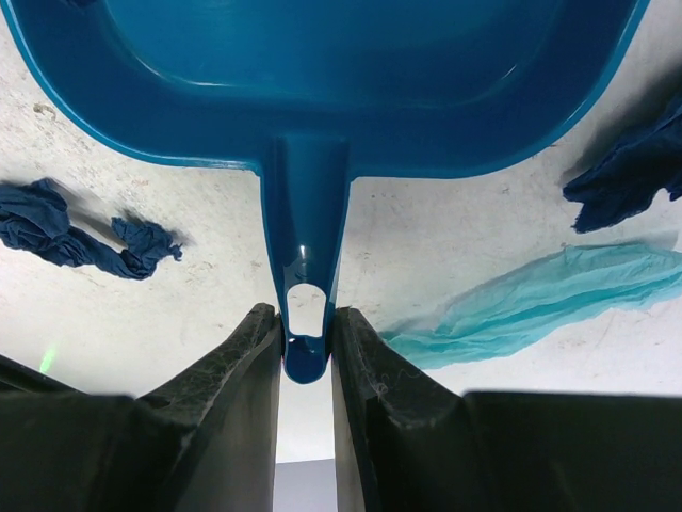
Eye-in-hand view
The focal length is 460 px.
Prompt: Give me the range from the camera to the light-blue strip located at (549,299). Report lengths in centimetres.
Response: 19.6

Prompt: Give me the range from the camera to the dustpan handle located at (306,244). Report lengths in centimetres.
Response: 12.0

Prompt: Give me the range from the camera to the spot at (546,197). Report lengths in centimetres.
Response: 16.7

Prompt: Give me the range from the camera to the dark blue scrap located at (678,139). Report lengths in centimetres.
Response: 13.0

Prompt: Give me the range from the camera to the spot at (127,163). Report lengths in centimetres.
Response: 15.2

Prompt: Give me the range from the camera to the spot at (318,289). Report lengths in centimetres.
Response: 12.6

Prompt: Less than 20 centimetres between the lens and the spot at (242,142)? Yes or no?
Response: Yes.

